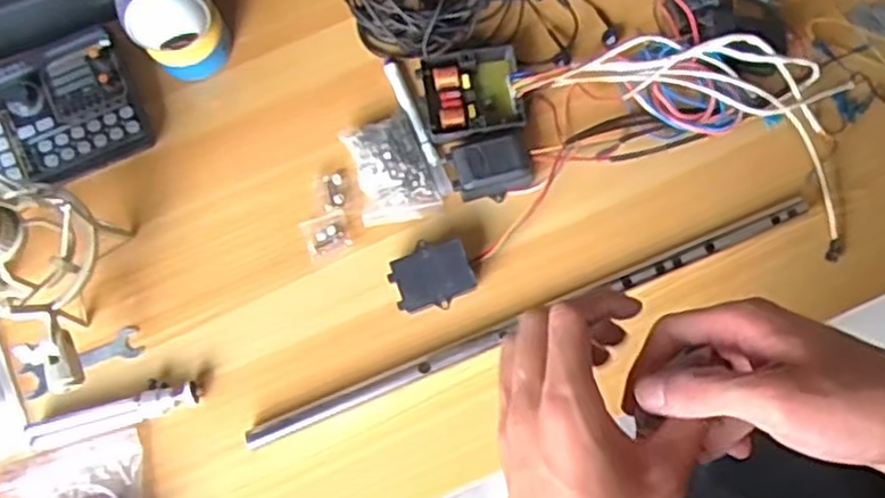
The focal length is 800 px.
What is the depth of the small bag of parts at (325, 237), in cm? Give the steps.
Opposite edges: (305, 242), (347, 226)
Physical span ≈ 3.9 cm
Apparent span = √((347 − 305)² + (242 − 226)²) = 45 px
Depth = focal length × physical span ÷ apparent span = 800 × 3.9 ÷ 45 = 69.3 cm
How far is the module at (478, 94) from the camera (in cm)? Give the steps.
Opposite edges: (428, 123), (524, 104)
Physical span ≈ 8.5 cm
Apparent span = √((524 − 428)² + (123 − 104)²) = 98 px
Depth = focal length × physical span ÷ apparent span = 800 × 8.5 ÷ 98 = 69.4 cm
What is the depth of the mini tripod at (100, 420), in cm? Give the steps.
Opposite edges: (26, 441), (199, 390)
Physical span ≈ 14.7 cm
Apparent span = √((199 − 26)² + (441 − 390)²) = 180 px
Depth = focal length × physical span ÷ apparent span = 800 × 14.7 ÷ 180 = 65.3 cm
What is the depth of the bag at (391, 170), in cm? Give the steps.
Opposite edges: (380, 120), (411, 220)
Physical span ≈ 8.9 cm
Apparent span = √((411 − 380)² + (220 − 120)²) = 105 px
Depth = focal length × physical span ÷ apparent span = 800 × 8.9 ÷ 105 = 67.8 cm
